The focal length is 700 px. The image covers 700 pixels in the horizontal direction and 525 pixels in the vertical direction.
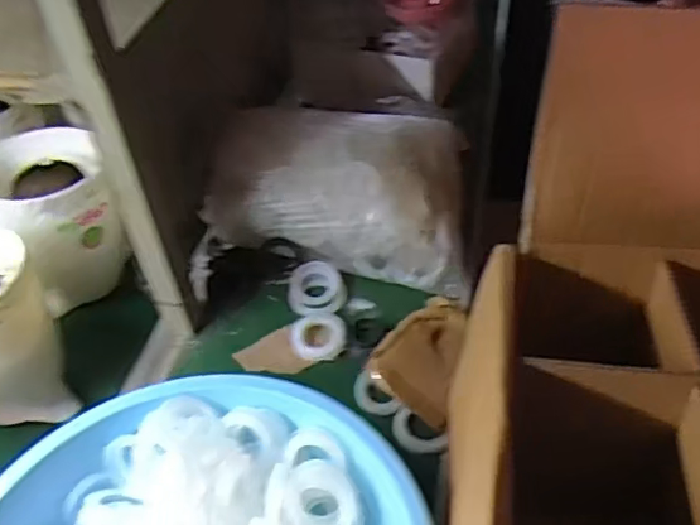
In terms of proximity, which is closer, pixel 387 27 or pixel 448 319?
pixel 448 319

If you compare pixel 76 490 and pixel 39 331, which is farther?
pixel 39 331

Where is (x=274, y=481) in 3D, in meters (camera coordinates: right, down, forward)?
(-0.061, 0.177, 0.573)

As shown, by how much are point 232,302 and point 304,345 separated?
0.13 m

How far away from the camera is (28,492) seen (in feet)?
1.95

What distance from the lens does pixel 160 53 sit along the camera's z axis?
0.77m

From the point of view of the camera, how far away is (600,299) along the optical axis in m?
0.65

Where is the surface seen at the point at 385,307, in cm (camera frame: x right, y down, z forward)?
(4.7, 5.9, 92.7)

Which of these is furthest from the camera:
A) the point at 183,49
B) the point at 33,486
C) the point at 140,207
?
the point at 183,49

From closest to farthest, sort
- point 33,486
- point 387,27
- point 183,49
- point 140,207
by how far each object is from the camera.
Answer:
1. point 33,486
2. point 140,207
3. point 183,49
4. point 387,27

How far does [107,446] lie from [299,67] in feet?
2.48

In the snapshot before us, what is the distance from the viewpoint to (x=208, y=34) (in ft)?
2.92

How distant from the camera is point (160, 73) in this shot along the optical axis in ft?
2.52

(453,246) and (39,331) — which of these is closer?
(39,331)

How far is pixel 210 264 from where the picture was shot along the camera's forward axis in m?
0.93

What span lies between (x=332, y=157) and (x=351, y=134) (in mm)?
41

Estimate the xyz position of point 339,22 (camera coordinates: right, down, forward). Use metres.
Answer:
(-0.017, -0.405, 1.187)

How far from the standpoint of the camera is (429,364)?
78.1 centimetres

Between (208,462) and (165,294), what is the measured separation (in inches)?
10.92

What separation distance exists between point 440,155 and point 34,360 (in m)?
0.53

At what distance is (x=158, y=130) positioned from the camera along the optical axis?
765 mm

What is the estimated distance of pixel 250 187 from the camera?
906 mm

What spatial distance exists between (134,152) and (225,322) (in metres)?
0.27
